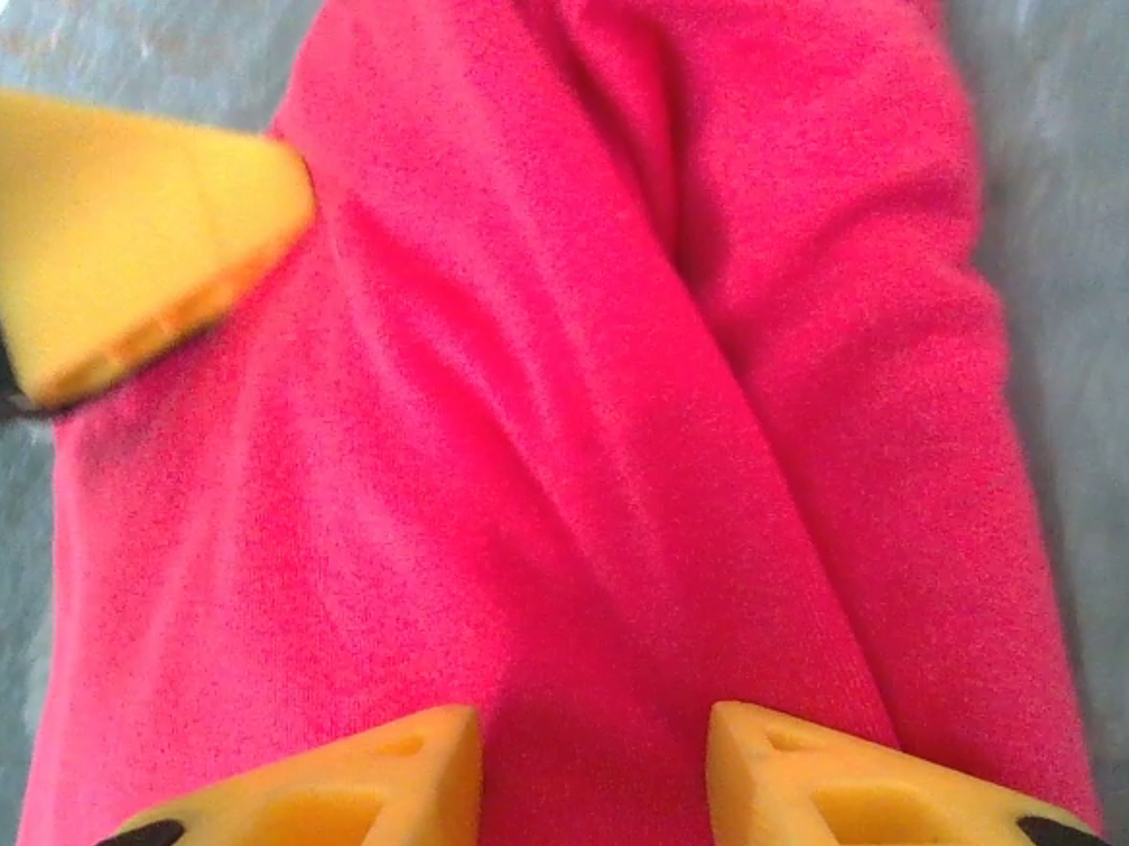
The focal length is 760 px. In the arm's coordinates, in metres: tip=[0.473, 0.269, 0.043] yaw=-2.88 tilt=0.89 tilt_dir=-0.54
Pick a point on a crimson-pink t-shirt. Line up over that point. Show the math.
Crimson-pink t-shirt: pixel (606, 429)
Where the gripper would land: (596, 741)
Offset right in the picture ~ 0.002 m
Offset up in the picture ~ 0.039 m
Picture right, in the arm's axes = (cos(yaw), sin(yaw)) = (cos(-2.88), sin(-2.88)) = (-0.966, -0.259)
Picture up, in the arm's axes = (-sin(yaw), cos(yaw)) = (0.259, -0.966)
Move = offset right * picture right + offset up * picture up = 0.002 * (-0.966, -0.259) + 0.039 * (0.259, -0.966) = (0.008, -0.038) m
Goal = tip + move = (0.473, 0.269) + (0.008, -0.038) = (0.481, 0.231) m
Distance to move = sqrt(0.008**2 + (-0.038)**2) = 0.039 m
Lined up before the move (within 0.02 m)? 0.039 >= 0.02, so no
